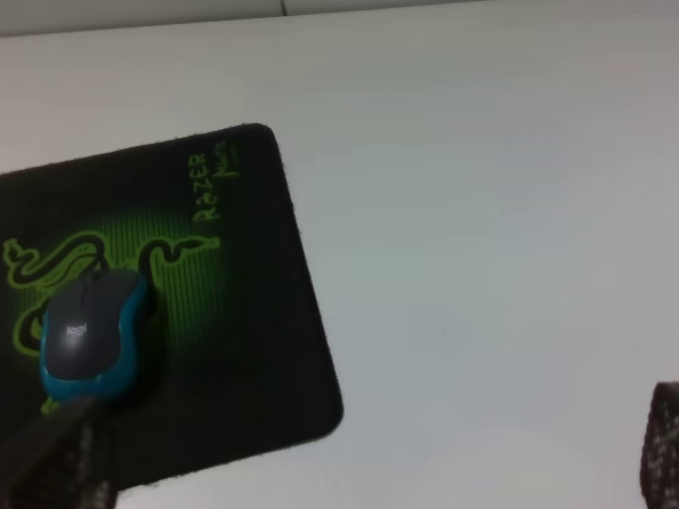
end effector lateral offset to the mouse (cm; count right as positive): -15
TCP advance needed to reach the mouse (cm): 26
